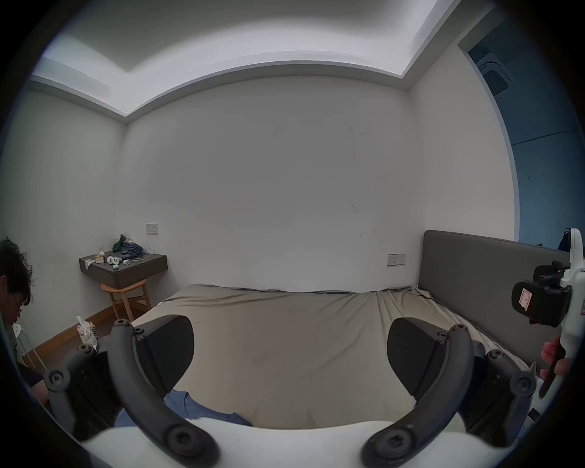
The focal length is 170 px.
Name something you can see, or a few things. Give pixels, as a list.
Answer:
- wall shelf (126, 270)
- blue shirt (193, 409)
- person (12, 285)
- wooden stool (126, 300)

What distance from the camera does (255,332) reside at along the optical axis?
0.785 m

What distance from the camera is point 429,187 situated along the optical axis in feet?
3.668

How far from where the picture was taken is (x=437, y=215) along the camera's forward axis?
3.426 ft

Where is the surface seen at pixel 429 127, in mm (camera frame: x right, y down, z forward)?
(1135, -888, 955)

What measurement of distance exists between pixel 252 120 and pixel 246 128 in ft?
0.268

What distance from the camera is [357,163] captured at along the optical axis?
3.872ft

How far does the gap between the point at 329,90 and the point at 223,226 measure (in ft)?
4.749

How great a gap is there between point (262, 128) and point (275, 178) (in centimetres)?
43.8

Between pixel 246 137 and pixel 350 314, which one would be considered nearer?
pixel 350 314

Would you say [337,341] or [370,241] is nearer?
[337,341]

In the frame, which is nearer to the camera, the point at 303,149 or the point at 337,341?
the point at 337,341

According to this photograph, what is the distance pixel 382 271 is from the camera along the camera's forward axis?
125.4 cm

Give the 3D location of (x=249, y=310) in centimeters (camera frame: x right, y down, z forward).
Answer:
(-27.3, 47.8, 100.4)

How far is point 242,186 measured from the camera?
1.247m

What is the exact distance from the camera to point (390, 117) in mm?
1113

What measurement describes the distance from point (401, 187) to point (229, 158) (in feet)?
4.539

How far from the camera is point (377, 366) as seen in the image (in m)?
0.508
